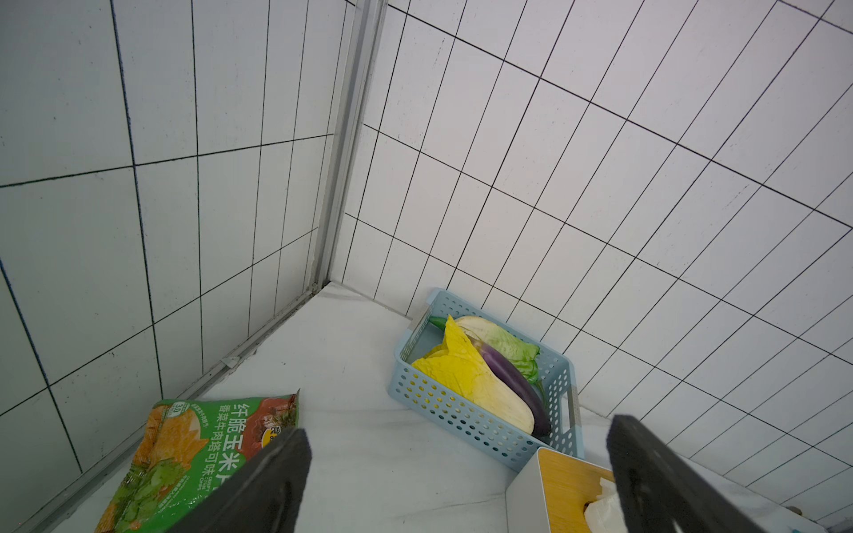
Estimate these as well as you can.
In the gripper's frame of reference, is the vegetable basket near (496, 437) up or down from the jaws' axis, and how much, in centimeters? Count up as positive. -30.4
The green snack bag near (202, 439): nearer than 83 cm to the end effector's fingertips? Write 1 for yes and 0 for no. 1
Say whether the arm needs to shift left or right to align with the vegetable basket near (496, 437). right
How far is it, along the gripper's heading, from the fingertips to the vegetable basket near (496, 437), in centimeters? 21.4
